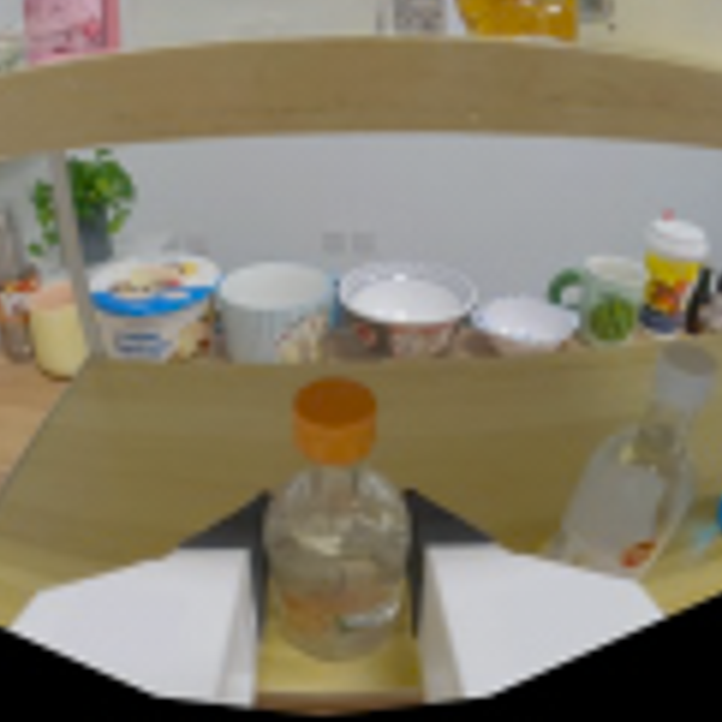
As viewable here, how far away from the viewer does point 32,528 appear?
0.181 m

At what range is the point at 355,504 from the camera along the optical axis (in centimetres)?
12.2

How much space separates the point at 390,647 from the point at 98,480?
0.144 meters

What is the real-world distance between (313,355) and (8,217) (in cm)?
38.1

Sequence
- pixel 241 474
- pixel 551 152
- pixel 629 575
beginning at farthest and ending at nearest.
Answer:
pixel 551 152
pixel 241 474
pixel 629 575

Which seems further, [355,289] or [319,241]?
[319,241]

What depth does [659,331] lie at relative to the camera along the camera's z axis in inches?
24.11

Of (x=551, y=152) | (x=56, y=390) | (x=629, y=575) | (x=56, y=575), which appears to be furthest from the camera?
(x=551, y=152)

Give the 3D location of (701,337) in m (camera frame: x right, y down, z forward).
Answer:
(0.241, -0.003, 0.313)

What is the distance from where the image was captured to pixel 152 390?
0.894 ft

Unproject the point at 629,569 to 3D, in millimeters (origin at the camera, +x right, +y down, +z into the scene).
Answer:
(84, 71, 139)

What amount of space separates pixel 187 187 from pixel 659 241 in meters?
1.699

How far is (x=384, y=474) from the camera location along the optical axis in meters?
0.227

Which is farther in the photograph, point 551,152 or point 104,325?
point 551,152

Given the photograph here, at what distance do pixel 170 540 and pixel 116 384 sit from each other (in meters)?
0.120

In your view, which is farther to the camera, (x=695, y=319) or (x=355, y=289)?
(x=695, y=319)

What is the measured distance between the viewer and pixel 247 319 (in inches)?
19.98

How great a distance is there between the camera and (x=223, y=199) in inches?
72.61

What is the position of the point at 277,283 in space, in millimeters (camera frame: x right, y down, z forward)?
(-93, -85, 572)

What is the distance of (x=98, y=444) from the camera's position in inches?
9.15

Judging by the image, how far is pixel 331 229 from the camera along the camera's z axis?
6.338ft

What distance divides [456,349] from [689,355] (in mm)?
493

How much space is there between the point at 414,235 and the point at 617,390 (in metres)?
1.766
